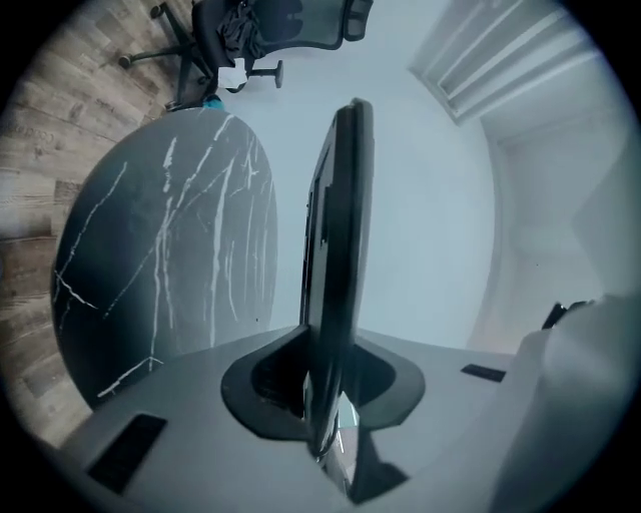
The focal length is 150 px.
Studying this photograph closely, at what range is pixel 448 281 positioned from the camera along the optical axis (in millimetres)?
906

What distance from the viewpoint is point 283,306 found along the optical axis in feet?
2.702

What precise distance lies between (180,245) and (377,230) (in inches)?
33.55

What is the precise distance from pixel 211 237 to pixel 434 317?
136.6cm

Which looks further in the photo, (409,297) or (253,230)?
(409,297)

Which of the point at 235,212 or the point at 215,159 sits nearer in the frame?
the point at 215,159

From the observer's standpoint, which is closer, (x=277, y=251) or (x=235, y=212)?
(x=235, y=212)

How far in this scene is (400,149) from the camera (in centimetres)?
77.2

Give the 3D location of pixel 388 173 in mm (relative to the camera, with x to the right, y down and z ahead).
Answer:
(413, -472, 788)

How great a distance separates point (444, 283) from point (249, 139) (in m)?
1.331

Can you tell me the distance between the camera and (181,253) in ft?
0.508

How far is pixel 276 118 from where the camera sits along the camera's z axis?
698 millimetres

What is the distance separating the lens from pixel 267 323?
0.672 metres

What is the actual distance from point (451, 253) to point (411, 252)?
378 millimetres

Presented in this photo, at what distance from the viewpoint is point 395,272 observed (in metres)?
0.863

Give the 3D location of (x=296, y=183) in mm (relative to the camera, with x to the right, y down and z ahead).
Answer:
(-113, -371, 759)

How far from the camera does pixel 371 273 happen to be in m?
0.852

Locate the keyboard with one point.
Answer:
(341,250)
